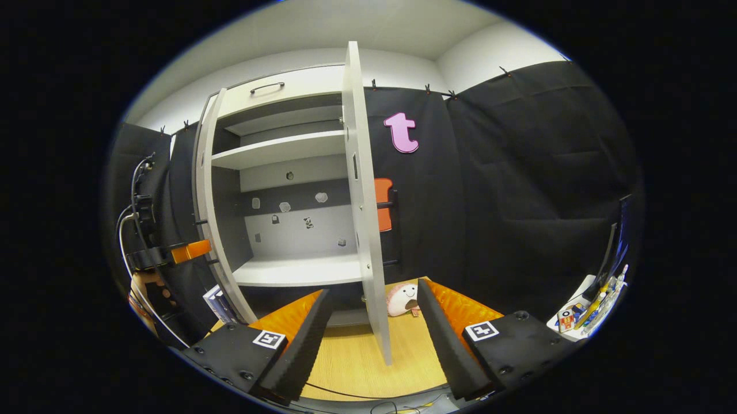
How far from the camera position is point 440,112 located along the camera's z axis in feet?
3.97

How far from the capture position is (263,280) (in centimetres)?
56.8

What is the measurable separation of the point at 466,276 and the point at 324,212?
1.33m

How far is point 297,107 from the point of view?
0.58 metres

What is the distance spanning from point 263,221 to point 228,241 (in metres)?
0.23

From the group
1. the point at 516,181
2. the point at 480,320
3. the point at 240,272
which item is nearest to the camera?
the point at 480,320

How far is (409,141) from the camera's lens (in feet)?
3.77

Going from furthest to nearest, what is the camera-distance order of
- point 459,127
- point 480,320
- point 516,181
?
point 459,127 → point 516,181 → point 480,320

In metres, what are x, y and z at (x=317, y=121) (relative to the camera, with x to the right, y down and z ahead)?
(-0.255, -0.504, 0.779)

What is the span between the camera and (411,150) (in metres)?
1.16

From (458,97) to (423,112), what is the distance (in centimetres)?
38.5

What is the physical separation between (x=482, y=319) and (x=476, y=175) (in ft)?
4.47

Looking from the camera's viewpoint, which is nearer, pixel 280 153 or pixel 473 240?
pixel 280 153

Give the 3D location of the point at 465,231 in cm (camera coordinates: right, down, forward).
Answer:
(78.4, 18.5, 135.6)

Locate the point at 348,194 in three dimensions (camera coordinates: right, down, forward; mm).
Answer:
(-110, -98, 936)

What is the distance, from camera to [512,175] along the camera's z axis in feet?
2.87

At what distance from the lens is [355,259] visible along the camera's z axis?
0.77 meters

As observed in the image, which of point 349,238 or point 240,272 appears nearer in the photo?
point 240,272

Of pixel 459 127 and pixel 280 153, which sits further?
pixel 459 127

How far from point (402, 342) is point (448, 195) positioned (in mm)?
1119

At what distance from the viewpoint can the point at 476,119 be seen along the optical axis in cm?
102.4

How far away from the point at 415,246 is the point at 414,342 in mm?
766

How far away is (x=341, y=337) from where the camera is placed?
0.66 meters
